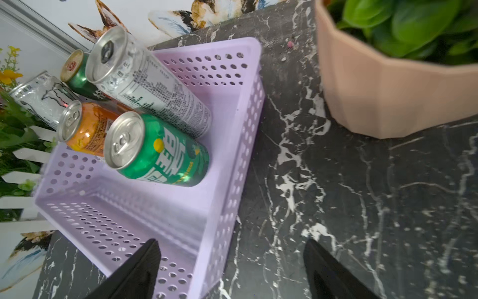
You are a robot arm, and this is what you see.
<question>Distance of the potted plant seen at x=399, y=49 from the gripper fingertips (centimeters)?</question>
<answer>13.9</answer>
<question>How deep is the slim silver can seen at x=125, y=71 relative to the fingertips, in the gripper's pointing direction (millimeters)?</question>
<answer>109</answer>
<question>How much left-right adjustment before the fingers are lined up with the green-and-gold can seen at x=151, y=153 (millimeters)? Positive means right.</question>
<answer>-80</answer>
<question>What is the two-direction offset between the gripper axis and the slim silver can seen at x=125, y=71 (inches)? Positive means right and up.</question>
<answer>[-4.0, 3.2]</answer>
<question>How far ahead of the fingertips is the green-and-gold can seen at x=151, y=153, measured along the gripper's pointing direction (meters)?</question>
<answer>0.084</answer>
